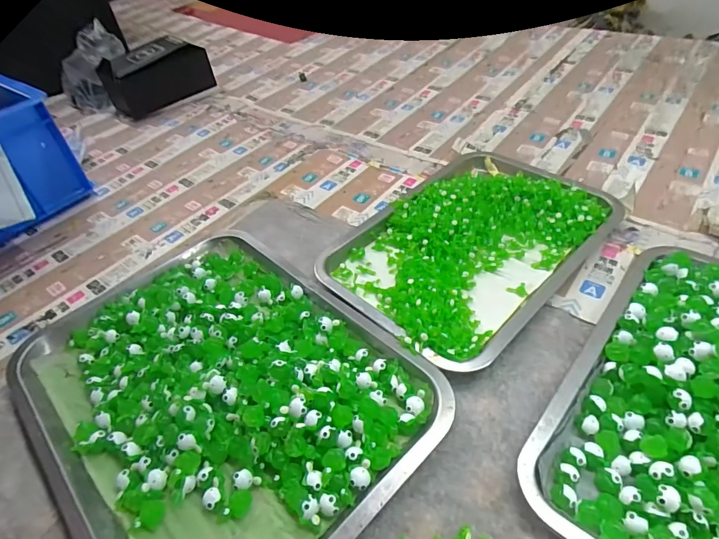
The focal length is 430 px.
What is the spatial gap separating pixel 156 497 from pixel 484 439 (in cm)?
24.4

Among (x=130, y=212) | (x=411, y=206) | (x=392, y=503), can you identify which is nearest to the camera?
(x=392, y=503)

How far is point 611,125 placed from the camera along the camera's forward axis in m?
0.631

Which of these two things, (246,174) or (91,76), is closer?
(246,174)

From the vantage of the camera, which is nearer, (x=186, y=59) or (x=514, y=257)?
(x=514, y=257)

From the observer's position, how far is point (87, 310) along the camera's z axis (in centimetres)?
44.7

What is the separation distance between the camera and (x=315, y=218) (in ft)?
1.793

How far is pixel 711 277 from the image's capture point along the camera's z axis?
0.383m

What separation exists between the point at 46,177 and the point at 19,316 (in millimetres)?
206

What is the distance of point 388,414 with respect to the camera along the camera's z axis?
1.120 ft

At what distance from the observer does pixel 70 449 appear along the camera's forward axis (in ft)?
1.136

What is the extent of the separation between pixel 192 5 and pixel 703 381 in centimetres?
154.3

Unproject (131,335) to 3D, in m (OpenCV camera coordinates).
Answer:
(-0.218, 0.063, 0.414)

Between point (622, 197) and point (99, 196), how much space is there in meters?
0.706

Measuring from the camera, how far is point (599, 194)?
49.0 centimetres

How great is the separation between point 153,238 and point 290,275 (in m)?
0.218

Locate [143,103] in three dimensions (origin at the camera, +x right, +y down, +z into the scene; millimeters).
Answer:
(-402, -309, 806)

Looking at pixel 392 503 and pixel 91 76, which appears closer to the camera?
pixel 392 503

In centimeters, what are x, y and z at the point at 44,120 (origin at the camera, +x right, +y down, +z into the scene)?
(-41.1, -19.4, 56.5)

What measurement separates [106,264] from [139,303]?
0.135 meters

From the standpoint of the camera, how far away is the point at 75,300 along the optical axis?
0.483 metres

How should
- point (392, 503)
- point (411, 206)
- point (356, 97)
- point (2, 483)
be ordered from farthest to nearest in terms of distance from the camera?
point (356, 97) → point (411, 206) → point (2, 483) → point (392, 503)

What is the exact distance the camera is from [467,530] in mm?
283
